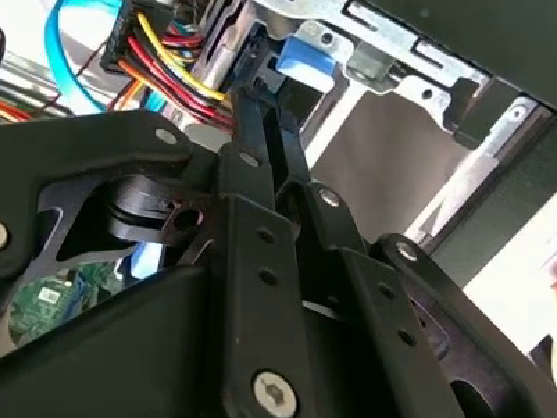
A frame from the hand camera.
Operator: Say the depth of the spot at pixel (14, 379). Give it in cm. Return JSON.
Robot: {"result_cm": 5.9}
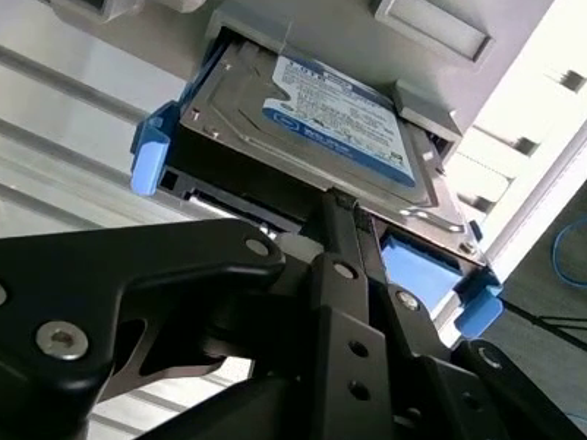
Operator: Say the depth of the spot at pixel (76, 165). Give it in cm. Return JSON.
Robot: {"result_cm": 33.7}
